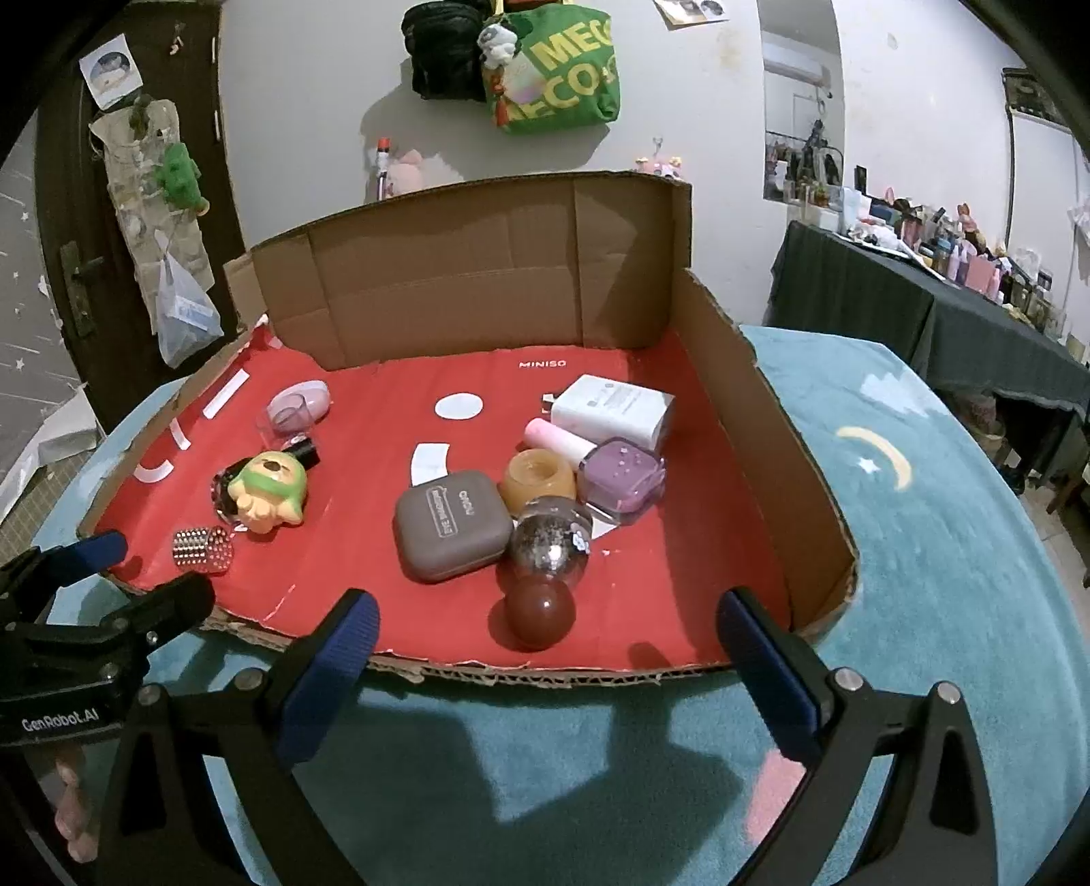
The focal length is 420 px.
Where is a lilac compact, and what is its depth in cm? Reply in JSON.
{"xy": [622, 478], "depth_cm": 18.9}
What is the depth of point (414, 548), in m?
0.17
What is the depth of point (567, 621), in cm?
14.3
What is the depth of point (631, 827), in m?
0.10
